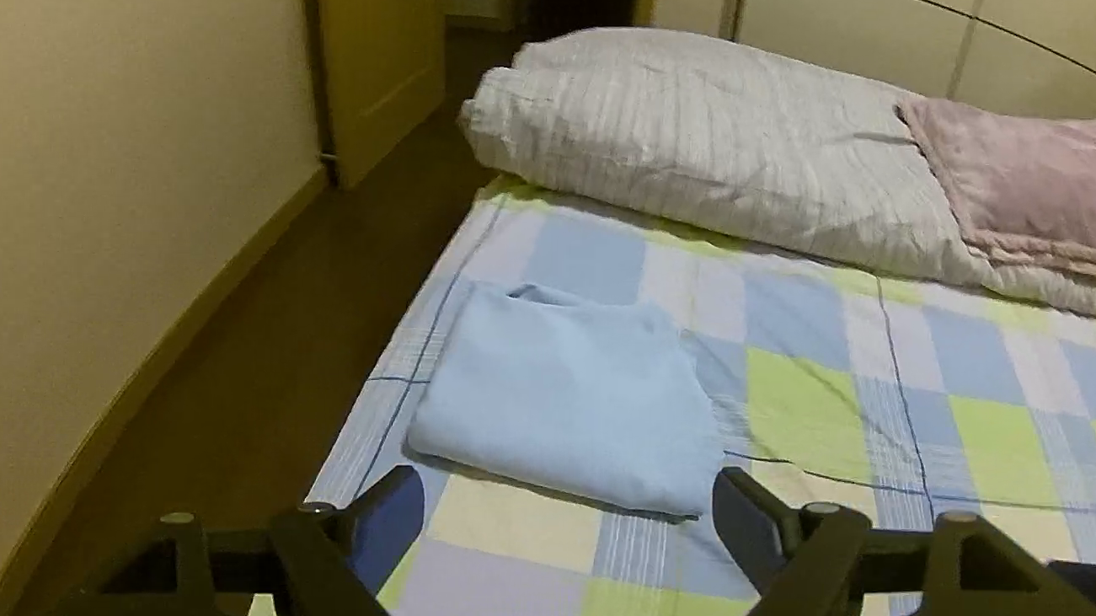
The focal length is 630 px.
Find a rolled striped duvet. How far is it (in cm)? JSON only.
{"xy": [708, 141], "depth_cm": 87.5}
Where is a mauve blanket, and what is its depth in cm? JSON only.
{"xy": [1071, 192], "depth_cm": 82.5}
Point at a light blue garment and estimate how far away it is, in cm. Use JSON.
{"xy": [574, 394], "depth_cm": 59.8}
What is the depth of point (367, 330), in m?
1.458
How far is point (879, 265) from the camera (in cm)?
87.4
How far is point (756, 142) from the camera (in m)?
0.902
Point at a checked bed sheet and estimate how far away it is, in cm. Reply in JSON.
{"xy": [961, 394], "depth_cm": 70.9}
